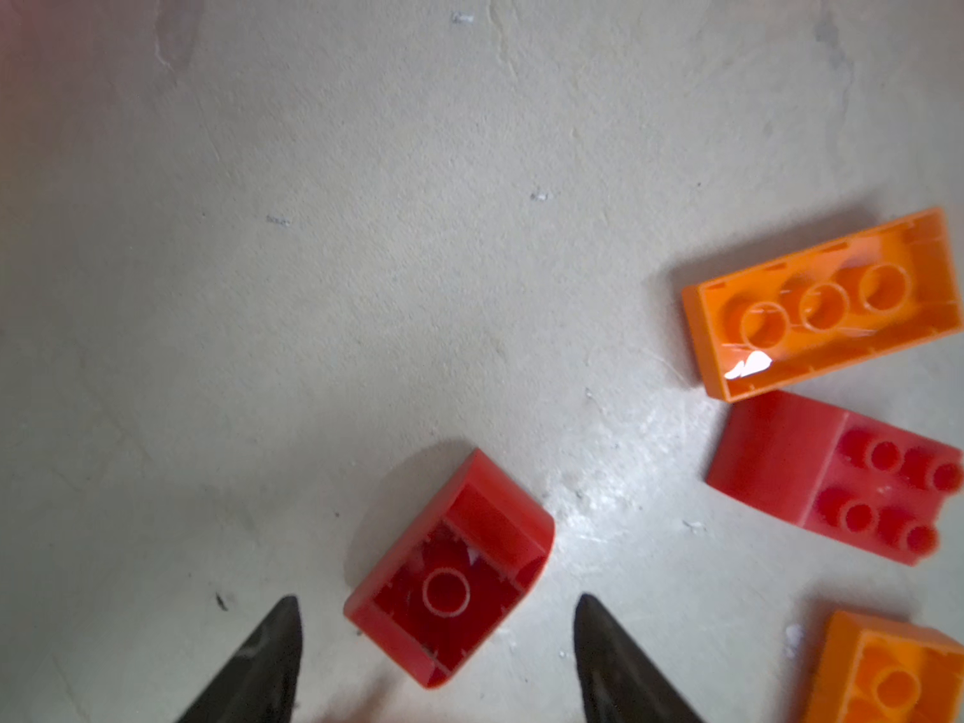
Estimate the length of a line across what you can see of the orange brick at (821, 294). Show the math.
Actual size ≈ 3.1 cm
Opposite edges: (807, 249), (844, 366)
Apparent size = √((844 − 807)² + (366 − 249)²) = 123 px
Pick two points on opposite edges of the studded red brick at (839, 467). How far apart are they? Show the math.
Actual size ≈ 3.2 cm
Opposite edges: (816, 533), (858, 414)
Apparent size = √((858 − 816)² + (533 − 414)²) = 126 px
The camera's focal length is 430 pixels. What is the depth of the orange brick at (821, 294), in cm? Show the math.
Depth = focal length × actual size / apparent size = 430 × 3.1 / 123 = 10.8 cm
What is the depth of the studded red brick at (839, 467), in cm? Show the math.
Depth = focal length × actual size / apparent size = 430 × 3.2 / 126 = 10.9 cm
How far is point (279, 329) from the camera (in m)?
0.134
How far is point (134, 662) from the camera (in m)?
0.147
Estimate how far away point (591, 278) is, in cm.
12.8
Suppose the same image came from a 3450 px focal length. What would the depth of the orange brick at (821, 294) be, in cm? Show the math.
Depth = focal length × actual size / apparent size = 3450 × 3.1 / 123 = 87.0 cm
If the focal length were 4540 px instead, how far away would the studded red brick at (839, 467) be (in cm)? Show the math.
Depth = focal length × actual size / apparent size = 4540 × 3.2 / 126 = 115.3 cm
